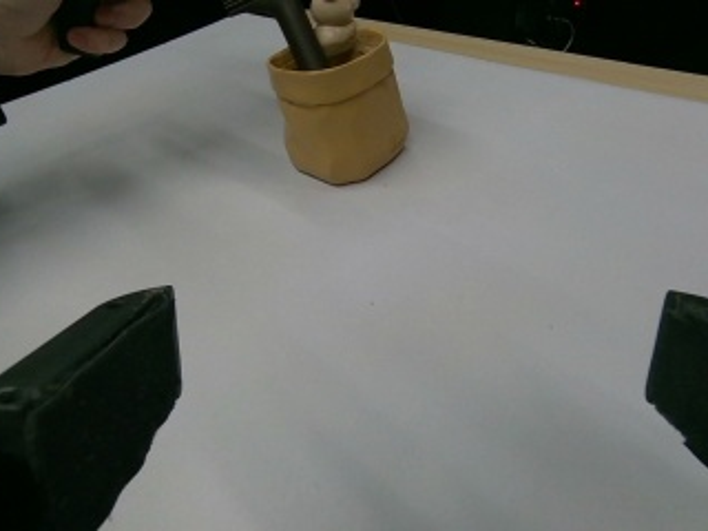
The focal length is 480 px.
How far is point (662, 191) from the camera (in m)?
0.269
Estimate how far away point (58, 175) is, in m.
0.390
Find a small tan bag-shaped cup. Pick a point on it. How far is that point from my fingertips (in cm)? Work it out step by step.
Where the fingertips would meet: pixel (402, 293), depth ≈ 11.2 cm
Small tan bag-shaped cup: pixel (339, 100), depth ≈ 28.0 cm
Forward = object depth - fingertip depth = 28.0 - 11.2 = 16.8 cm
Right of the fingertips ≈ -2.3 cm
Down from the fingertips ≈ -10.2 cm
Straight-line distance = √(forward² + right² + down²) = √(16.8² + (-2.3)² + (-10.2)²) = 19.8 cm
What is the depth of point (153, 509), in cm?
18.1
